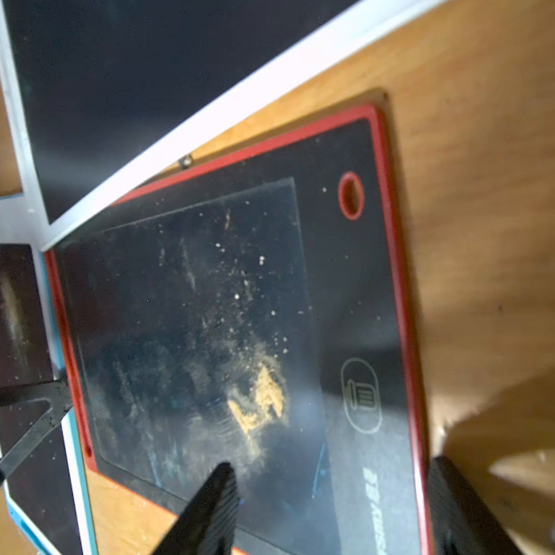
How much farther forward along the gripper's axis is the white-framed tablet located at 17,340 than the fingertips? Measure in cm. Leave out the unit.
14.6
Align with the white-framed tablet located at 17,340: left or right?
left
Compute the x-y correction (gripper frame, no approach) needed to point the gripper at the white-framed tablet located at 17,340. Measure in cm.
21.7 to the left, 6.3 down
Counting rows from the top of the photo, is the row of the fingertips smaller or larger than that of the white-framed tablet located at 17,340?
larger
